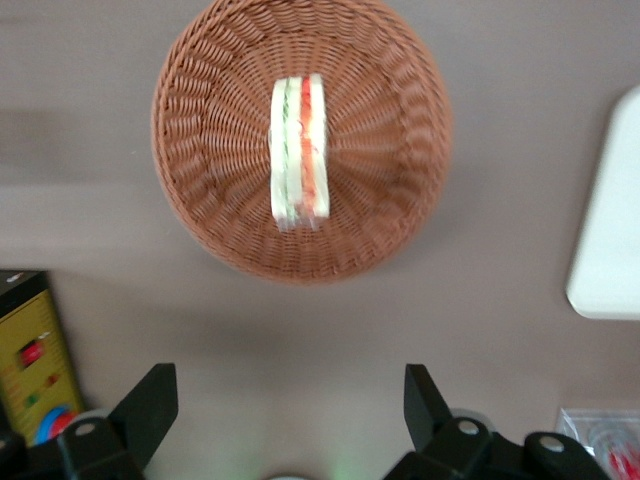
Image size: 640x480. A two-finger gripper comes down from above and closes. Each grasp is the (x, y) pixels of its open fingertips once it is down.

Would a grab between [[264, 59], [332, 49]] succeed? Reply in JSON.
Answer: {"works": false, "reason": "misses"}

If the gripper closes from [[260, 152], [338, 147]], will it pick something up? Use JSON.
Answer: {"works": true}

